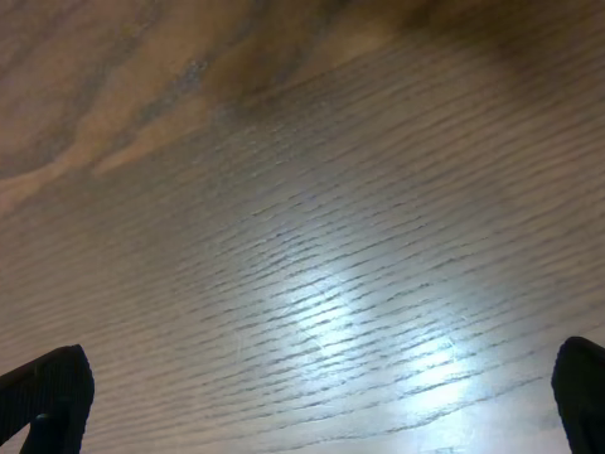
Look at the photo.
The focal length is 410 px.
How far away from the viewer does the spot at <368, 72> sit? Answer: About 147 millimetres.
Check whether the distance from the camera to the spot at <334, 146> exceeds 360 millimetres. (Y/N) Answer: N.
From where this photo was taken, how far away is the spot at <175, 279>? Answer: About 196 millimetres.
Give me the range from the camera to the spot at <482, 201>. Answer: About 152 millimetres.
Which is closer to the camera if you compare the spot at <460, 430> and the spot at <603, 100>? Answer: The spot at <603, 100>.
